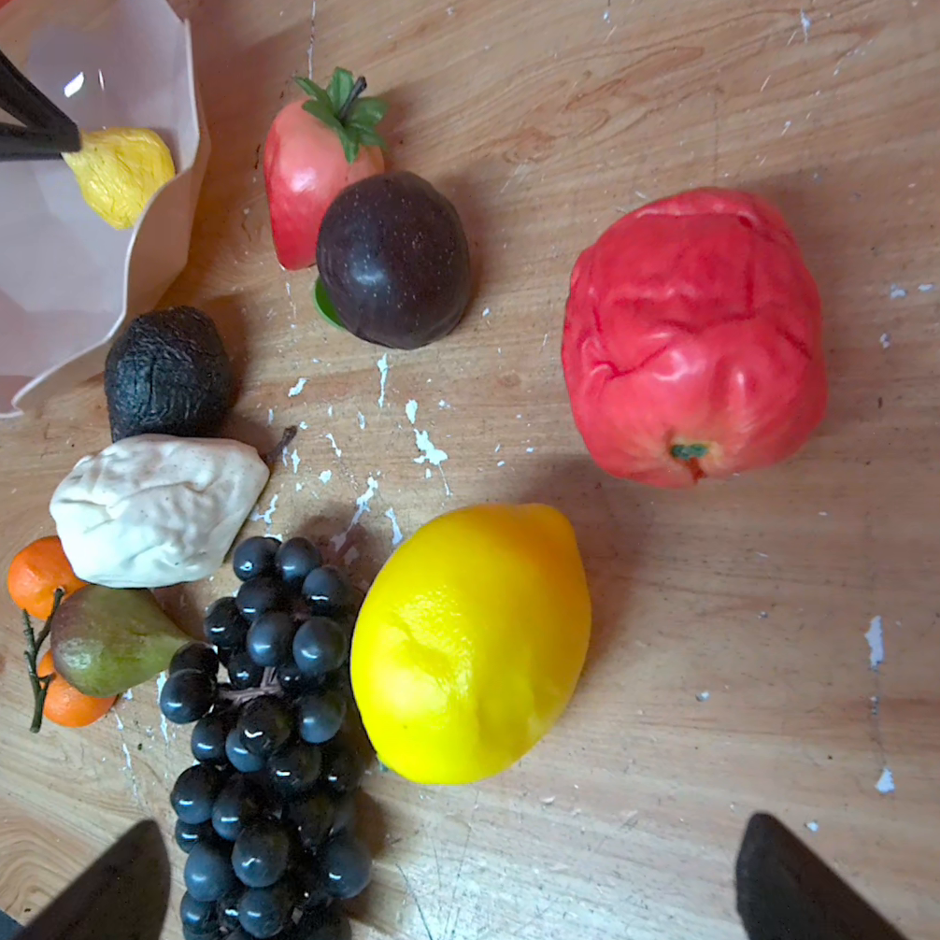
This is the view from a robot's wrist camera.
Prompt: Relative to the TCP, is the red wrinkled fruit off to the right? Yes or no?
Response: yes

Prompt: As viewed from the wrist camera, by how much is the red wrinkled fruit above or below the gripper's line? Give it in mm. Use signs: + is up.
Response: 53

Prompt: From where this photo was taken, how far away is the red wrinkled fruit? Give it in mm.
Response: 145

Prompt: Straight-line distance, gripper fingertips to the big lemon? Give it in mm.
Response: 77

